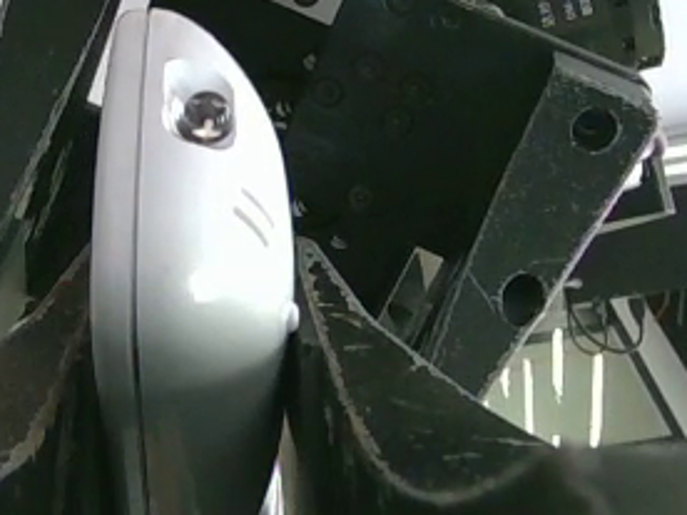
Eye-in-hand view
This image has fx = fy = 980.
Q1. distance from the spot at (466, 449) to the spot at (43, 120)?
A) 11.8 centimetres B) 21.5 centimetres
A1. A

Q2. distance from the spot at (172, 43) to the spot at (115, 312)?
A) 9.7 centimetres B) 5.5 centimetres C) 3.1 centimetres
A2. C

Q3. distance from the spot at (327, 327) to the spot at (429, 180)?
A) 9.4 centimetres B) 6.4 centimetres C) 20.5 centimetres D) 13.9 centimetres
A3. A

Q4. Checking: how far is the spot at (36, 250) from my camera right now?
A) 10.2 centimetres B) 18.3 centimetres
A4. B

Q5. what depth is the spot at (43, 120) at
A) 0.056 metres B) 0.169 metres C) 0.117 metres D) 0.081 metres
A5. B

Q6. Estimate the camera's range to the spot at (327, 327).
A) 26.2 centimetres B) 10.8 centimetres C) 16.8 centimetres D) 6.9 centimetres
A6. B

